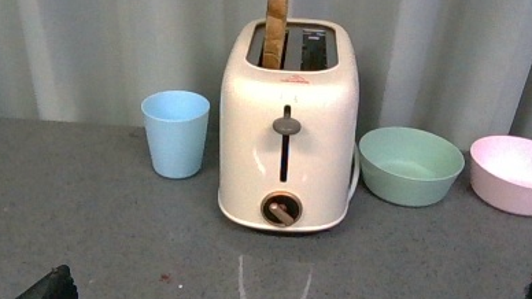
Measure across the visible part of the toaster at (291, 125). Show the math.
True size ≈ 12.3 cm
Endpoints: (220, 125), (355, 125)
Size in pixels = 355 − 220 = 135 px
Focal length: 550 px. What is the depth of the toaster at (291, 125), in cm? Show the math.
Distance = focal length × true size / size in pixels = 550 × 12.3 / 135 = 50.1 cm
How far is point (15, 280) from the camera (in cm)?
49.1
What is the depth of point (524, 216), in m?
0.602
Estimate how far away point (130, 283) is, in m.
0.493
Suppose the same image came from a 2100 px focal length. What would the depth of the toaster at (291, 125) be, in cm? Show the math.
Distance = focal length × true size / size in pixels = 2100 × 12.3 / 135 = 191.3 cm
